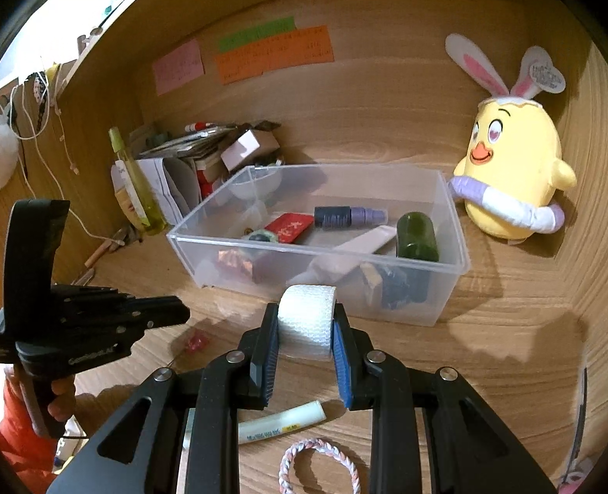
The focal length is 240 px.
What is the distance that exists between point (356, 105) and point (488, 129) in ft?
0.650

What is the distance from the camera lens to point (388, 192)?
0.273 metres

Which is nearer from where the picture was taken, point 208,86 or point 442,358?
point 442,358

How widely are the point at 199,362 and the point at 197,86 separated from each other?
1.524 ft

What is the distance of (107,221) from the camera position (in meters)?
0.397

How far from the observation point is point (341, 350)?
8.5 centimetres

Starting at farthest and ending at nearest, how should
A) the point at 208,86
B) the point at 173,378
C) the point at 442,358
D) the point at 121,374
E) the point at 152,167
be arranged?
the point at 208,86
the point at 152,167
the point at 121,374
the point at 442,358
the point at 173,378

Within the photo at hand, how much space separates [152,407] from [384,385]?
69 millimetres

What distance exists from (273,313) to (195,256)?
0.148 meters

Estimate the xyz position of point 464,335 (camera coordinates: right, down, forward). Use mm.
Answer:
(135, 74, 159)

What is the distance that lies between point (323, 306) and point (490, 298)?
0.189 m

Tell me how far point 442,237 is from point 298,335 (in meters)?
0.169

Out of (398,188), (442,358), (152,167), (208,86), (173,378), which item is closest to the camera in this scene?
(173,378)

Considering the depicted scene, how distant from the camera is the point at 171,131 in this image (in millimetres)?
437

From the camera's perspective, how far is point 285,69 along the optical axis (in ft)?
1.001

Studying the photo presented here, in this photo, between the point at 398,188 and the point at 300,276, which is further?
the point at 398,188

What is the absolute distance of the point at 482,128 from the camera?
0.195 meters

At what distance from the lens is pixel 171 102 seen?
39.0 cm

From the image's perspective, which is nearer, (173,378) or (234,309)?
(173,378)

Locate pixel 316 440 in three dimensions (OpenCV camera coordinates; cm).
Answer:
(0.8, 12.5, 11.8)

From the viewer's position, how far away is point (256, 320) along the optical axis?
0.214 metres

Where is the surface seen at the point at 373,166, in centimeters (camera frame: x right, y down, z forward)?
(8.0, -9.3, 25.9)

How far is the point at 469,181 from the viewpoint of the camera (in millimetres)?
202
